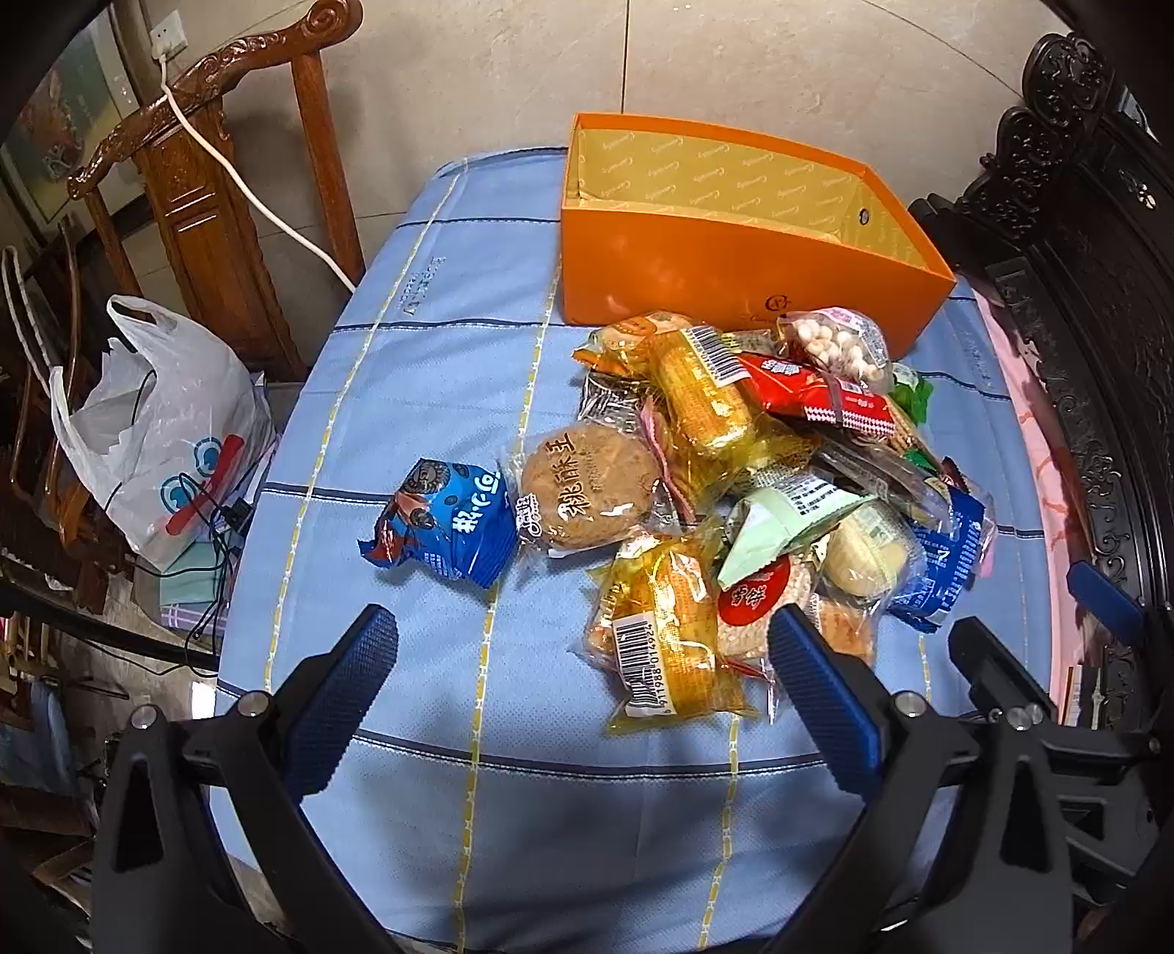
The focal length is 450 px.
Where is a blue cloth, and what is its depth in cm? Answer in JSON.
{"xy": [441, 368], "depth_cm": 34.5}
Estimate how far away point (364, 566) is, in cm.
27.8
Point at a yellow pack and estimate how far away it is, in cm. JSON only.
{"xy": [668, 639], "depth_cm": 19.0}
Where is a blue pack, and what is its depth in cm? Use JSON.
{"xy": [445, 525], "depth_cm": 23.6}
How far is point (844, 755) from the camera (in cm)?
6.5
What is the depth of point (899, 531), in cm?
22.7
